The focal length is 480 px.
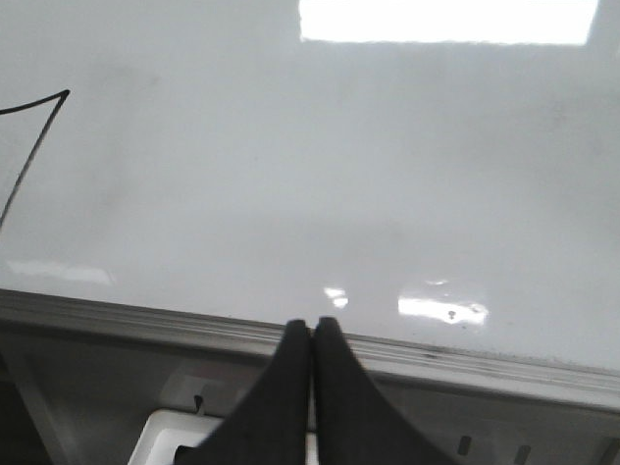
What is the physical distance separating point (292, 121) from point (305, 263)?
0.08 m

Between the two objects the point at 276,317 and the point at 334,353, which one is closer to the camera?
the point at 334,353

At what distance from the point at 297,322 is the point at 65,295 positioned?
0.737 ft

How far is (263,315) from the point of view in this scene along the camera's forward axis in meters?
0.27

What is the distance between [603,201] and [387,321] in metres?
0.13

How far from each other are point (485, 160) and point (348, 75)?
0.295 ft

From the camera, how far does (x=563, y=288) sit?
0.25 metres

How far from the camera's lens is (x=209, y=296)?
27.3 centimetres

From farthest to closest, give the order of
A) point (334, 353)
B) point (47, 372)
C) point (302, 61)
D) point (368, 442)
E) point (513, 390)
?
1. point (47, 372)
2. point (302, 61)
3. point (513, 390)
4. point (334, 353)
5. point (368, 442)

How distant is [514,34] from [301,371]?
0.25m

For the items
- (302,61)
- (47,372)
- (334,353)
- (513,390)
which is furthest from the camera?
(47,372)

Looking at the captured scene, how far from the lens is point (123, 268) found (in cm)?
28.1

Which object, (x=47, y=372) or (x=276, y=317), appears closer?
(x=276, y=317)

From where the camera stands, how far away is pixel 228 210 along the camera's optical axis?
27.6 cm

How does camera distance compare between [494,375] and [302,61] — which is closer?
[494,375]

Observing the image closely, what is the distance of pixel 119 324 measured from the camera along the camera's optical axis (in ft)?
0.90

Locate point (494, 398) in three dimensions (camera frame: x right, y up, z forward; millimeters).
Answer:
(93, -84, 244)

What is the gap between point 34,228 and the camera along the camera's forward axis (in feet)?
0.96

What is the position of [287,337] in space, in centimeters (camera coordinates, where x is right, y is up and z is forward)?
(-0.5, -2.2, 10.1)

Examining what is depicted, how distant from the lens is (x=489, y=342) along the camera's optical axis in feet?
0.82

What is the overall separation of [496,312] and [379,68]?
148mm

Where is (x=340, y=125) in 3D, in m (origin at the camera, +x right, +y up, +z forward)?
(0.018, 0.061, 0.272)

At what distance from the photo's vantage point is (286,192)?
0.895 ft
